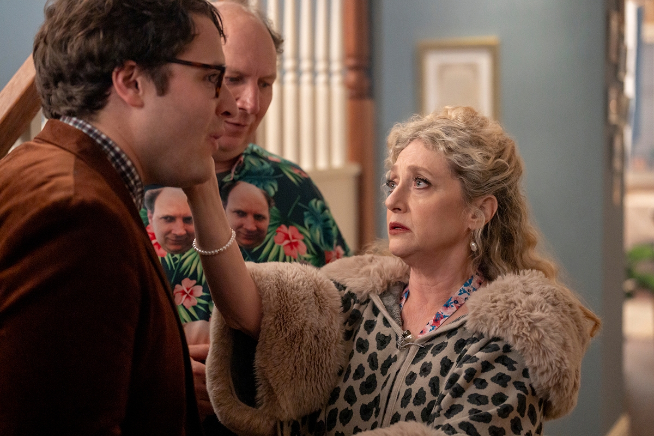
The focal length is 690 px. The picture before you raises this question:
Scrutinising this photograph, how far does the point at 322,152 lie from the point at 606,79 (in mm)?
1515

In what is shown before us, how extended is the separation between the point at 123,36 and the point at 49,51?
5.1 inches

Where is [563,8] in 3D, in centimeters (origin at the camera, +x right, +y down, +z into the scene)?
(123, -109, 359)

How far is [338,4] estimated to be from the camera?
3.61 m

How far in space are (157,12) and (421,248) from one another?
76cm

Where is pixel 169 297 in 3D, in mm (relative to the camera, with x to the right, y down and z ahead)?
(-256, 128, 1117)

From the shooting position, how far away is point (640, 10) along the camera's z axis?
8312mm

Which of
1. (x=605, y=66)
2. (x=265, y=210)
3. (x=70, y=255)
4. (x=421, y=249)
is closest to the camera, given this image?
(x=70, y=255)

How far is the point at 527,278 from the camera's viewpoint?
1.43 metres

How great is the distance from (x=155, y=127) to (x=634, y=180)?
8925 millimetres

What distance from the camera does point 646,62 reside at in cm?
885

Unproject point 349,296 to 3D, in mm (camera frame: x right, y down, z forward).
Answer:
(53, 186, 1645)

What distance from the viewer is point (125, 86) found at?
1057mm

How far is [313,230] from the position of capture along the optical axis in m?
1.94

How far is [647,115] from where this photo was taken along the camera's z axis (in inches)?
354

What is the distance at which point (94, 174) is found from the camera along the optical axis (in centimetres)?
100

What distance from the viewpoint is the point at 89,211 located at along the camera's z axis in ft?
3.07

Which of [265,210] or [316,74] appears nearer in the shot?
[265,210]

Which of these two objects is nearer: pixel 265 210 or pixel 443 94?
pixel 265 210

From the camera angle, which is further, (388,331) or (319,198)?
(319,198)

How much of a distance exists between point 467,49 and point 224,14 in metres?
2.48

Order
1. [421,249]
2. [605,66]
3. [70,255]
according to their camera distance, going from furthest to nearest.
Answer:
[605,66] > [421,249] > [70,255]

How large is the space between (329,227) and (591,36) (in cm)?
225
